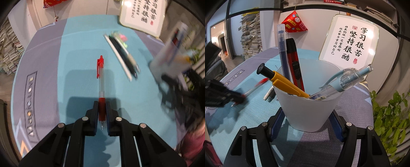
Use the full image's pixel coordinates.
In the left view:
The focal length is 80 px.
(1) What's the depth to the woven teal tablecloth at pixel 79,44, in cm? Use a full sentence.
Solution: In camera coordinates, the woven teal tablecloth at pixel 79,44 has a depth of 17.6 cm.
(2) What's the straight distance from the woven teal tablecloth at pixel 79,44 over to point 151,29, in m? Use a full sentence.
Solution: The segment joining the woven teal tablecloth at pixel 79,44 and point 151,29 has a length of 0.297 m.
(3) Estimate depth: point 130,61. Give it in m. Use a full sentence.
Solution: The distance between the lens and point 130,61 is 0.164 m.
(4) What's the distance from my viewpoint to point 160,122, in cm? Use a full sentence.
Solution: Seen from the camera, point 160,122 lies at a depth of 11.9 cm.
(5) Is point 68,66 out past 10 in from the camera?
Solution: No
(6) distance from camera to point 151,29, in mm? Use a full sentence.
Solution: The estimated depth of point 151,29 from the camera is 221 mm.
